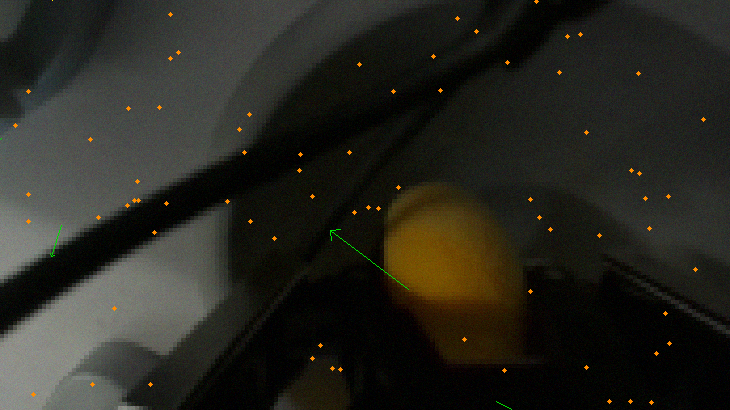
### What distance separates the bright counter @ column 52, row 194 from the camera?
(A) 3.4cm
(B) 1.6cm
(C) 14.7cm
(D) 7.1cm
C

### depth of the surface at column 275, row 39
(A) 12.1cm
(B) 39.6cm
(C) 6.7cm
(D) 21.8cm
A

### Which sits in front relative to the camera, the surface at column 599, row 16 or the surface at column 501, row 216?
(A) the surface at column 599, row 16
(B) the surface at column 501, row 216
A

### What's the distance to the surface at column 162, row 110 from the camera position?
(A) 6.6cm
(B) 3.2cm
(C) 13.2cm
C

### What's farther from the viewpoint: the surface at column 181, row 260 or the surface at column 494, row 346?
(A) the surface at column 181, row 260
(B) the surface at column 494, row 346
A

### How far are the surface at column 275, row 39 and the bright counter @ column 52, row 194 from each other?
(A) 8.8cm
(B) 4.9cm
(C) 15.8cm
A

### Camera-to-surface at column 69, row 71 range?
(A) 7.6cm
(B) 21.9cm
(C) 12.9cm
C

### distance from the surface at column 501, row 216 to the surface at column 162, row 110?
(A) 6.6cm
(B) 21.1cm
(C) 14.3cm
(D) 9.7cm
D

